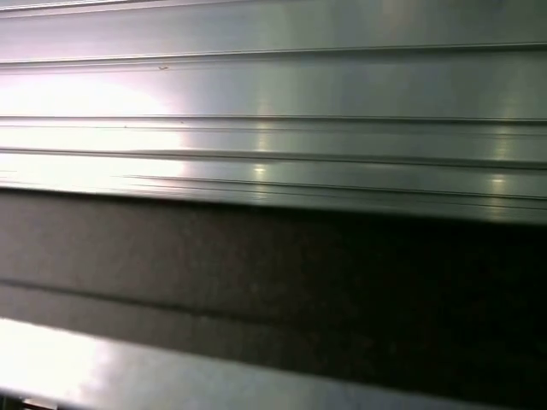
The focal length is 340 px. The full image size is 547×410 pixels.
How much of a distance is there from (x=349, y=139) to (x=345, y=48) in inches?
1.95

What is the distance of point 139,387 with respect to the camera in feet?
0.48

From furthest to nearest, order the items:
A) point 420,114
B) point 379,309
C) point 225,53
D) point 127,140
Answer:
point 127,140, point 225,53, point 420,114, point 379,309

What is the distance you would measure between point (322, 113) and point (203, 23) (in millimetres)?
94

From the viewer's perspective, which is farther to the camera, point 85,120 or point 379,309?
point 85,120

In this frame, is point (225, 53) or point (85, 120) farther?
point (85, 120)

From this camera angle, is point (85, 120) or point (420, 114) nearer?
point (420, 114)

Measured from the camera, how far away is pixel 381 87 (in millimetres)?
181

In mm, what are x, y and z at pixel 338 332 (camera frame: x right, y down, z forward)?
(27, 49, 136)

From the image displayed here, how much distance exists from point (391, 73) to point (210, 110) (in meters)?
0.10

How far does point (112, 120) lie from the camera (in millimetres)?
226

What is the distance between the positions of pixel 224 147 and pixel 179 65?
0.06 meters

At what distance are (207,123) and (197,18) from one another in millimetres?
65

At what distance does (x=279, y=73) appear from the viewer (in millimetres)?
195

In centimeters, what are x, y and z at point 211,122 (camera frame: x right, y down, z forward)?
(-3.7, -5.5, 20.9)

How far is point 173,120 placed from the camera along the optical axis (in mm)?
214

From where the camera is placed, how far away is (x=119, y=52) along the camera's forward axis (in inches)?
8.71

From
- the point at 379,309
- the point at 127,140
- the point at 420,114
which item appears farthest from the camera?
the point at 127,140

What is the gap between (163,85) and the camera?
214 mm

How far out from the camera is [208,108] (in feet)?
0.68

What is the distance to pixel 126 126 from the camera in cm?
22.5

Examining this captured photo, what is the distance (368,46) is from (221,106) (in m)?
0.09

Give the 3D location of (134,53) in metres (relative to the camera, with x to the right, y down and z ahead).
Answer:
(-0.089, -0.103, 0.218)
